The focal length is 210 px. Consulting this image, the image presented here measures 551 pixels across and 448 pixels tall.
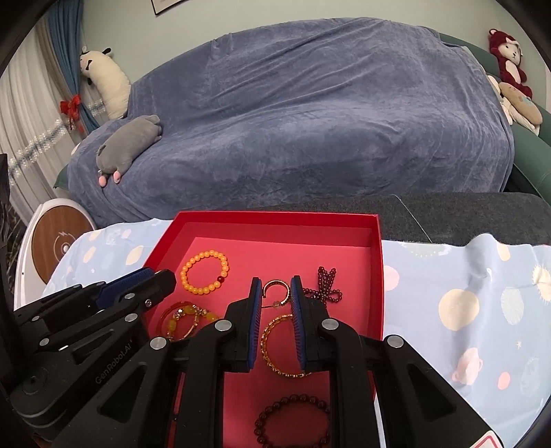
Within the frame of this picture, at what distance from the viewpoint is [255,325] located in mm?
83

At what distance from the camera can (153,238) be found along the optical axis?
12.88 inches

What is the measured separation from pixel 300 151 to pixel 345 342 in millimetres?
652

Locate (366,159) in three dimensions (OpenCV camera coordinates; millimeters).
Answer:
(290, -237, 623)

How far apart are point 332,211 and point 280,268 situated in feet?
0.361

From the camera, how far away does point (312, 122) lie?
64.6cm

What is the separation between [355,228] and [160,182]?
2.620 ft

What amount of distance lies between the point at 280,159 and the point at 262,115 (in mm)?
290

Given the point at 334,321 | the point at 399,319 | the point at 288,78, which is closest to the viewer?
the point at 334,321

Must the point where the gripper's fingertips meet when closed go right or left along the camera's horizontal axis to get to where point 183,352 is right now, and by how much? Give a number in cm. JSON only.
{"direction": "left", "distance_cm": 3.8}

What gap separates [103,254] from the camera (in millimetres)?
336

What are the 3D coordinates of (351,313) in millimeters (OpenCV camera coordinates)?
(68, 74, 178)

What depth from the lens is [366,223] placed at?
0.198 metres

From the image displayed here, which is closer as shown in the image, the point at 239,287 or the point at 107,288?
the point at 107,288

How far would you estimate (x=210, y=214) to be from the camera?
0.826 feet

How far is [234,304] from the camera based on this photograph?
0.097m

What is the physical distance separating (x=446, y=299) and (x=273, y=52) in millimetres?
1169

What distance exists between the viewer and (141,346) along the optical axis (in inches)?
2.79

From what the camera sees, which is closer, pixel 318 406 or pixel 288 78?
pixel 318 406

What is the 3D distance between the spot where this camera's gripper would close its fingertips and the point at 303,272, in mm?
96

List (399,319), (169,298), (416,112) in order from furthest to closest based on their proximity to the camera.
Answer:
(416,112)
(169,298)
(399,319)

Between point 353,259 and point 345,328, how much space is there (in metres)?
0.152

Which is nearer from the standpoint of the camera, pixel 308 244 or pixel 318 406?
pixel 318 406

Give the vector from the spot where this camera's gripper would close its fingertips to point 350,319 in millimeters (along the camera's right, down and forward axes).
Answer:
(65, 43, 44)

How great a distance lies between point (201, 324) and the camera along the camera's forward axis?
198 millimetres

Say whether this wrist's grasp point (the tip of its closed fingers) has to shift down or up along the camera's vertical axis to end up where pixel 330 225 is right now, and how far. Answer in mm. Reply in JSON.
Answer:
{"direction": "up", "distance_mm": 43}

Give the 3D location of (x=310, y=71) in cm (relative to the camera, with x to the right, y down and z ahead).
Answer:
(15.6, -74.5, 77.6)
